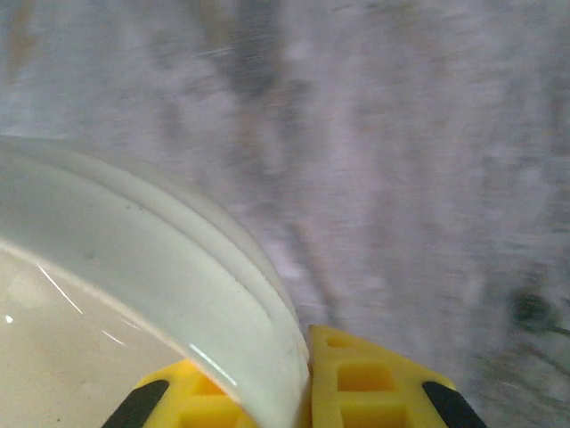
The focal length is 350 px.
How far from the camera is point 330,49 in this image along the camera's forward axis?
0.702 feet

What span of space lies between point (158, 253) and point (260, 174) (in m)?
0.168

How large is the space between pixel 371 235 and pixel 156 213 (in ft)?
0.724

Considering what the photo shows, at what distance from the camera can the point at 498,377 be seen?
1.243 feet

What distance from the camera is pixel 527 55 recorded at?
0.270 m

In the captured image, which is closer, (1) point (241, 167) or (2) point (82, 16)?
(2) point (82, 16)

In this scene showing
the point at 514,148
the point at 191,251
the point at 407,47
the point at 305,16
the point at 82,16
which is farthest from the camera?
the point at 514,148

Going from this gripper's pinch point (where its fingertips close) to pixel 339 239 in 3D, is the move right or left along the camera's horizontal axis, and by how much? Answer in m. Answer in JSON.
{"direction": "right", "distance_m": 0.035}

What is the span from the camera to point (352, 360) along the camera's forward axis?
0.070 metres

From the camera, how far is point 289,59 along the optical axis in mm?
207

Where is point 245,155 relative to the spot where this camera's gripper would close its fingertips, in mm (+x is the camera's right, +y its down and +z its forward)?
(-28, -71, 121)

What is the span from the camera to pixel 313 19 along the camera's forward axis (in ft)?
0.674

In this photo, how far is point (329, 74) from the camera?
0.218 meters

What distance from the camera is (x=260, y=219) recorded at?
22.9cm

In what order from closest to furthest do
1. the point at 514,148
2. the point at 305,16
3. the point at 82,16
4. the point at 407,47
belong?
the point at 82,16
the point at 305,16
the point at 407,47
the point at 514,148

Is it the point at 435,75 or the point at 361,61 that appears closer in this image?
the point at 361,61

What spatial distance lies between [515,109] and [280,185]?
20.7 cm

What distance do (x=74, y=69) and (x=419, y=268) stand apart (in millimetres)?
273

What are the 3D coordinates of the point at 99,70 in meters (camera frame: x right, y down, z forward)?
(-0.096, -0.073, 0.176)

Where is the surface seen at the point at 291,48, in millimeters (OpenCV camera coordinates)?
(1, -98, 206)

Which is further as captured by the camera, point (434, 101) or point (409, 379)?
point (434, 101)

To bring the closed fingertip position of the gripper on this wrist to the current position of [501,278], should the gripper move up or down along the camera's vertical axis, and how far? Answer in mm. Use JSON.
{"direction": "down", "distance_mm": 27}

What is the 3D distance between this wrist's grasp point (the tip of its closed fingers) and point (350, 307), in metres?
0.193

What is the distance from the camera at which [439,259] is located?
0.973 ft

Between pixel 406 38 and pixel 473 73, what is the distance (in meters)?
0.065

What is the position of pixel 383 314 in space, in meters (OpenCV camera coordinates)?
(0.079, 0.083, 0.291)

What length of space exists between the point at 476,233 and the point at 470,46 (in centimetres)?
15.1
